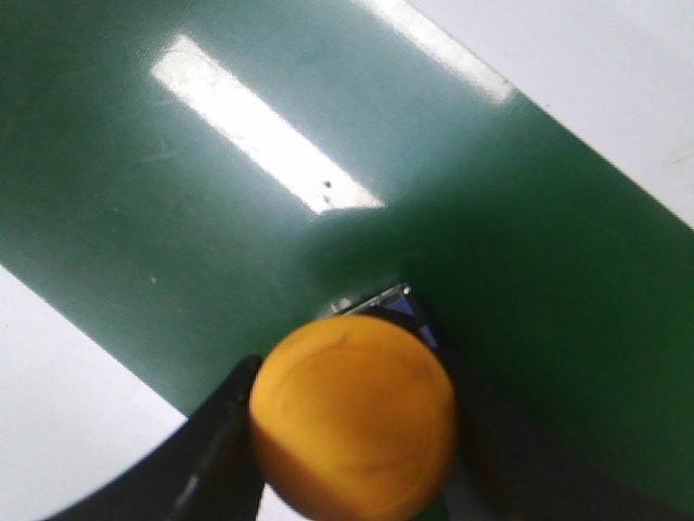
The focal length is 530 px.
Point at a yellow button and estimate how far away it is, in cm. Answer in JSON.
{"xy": [355, 433], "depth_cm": 8.3}
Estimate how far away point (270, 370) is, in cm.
9.0
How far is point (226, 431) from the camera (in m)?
0.083
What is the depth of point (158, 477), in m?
0.071
